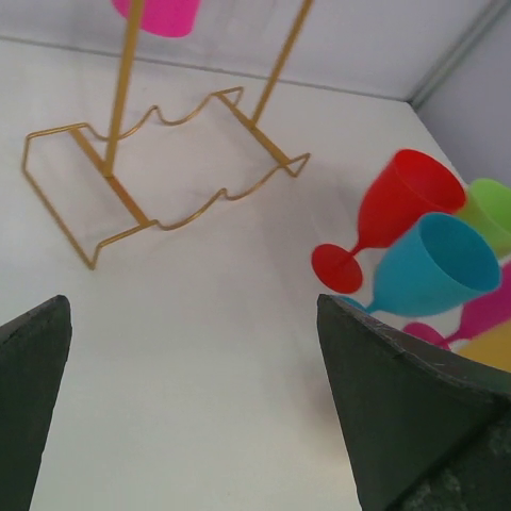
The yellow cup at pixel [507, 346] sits 24.6 cm from the gripper's fingertips.
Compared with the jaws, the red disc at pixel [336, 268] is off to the right.
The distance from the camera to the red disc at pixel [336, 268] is 53.0 cm.
